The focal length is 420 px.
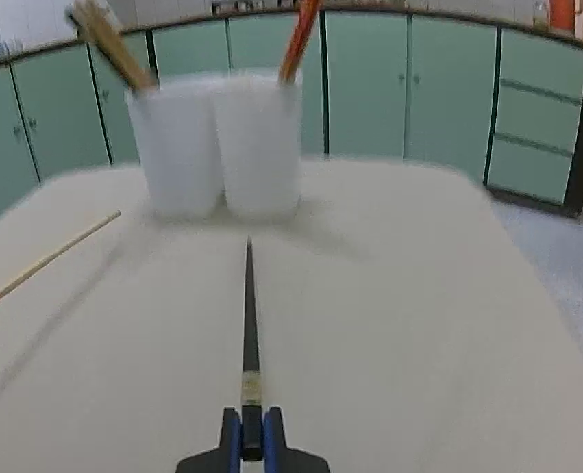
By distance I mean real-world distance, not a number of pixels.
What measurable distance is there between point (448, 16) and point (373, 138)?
664 mm

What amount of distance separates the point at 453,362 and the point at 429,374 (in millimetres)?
19

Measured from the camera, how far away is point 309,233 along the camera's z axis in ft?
1.149

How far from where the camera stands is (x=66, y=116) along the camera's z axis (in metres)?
1.587

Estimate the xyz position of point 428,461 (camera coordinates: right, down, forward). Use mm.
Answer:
(65, 98, 163)

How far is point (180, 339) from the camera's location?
0.240 m

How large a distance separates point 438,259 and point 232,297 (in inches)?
6.31

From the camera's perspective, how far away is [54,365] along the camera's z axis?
218 millimetres

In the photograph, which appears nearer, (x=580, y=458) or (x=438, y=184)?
(x=580, y=458)

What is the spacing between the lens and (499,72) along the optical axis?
146.0 cm

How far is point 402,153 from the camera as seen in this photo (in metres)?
1.810

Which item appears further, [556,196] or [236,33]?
[236,33]

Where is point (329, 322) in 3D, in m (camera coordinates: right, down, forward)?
(0.024, 0.051, 0.251)

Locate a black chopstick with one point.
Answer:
(249, 310)

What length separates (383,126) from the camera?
1792mm

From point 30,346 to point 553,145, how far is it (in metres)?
1.844

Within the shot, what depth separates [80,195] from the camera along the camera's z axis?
47.1cm

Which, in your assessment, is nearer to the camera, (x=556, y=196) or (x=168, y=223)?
(x=168, y=223)
